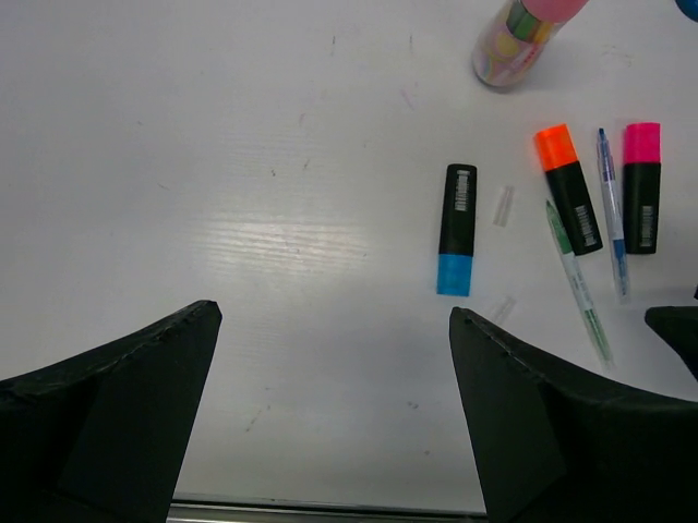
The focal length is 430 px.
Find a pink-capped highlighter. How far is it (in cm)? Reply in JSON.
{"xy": [644, 136], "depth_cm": 33.7}
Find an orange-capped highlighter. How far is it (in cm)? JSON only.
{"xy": [561, 163], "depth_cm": 33.5}
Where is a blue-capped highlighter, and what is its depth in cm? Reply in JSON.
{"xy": [456, 245], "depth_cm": 33.4}
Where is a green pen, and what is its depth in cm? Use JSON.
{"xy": [570, 264], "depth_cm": 34.5}
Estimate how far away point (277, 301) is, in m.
0.344
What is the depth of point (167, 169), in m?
0.346
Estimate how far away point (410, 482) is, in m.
0.343
